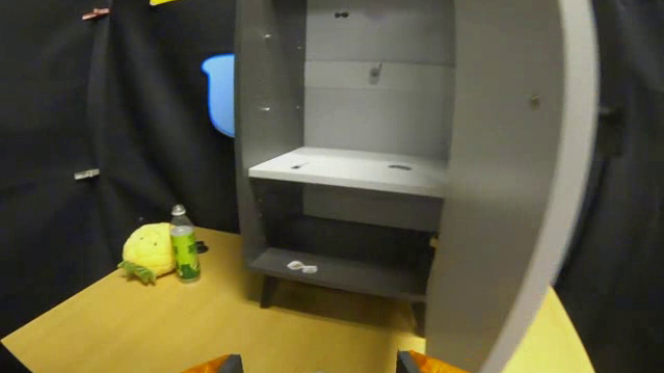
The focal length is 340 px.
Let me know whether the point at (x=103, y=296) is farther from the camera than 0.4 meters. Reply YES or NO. YES
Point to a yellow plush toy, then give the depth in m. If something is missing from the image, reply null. (x=149, y=251), 0.711 meters
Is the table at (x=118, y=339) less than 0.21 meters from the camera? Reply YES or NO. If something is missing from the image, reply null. NO
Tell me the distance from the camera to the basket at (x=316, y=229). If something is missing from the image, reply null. null
